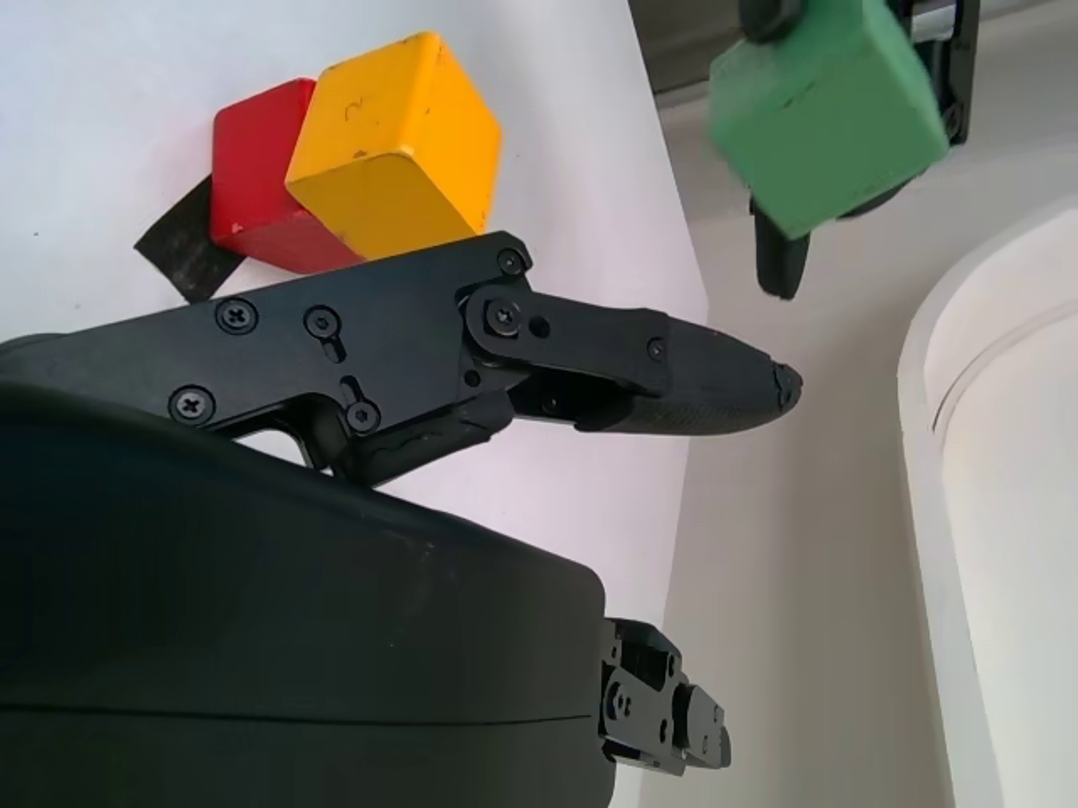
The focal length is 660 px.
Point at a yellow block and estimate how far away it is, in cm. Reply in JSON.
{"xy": [394, 159], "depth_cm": 18.0}
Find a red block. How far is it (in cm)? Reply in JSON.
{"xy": [256, 219], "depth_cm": 21.9}
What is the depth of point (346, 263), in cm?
25.6
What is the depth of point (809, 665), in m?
0.833
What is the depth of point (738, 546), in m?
0.968
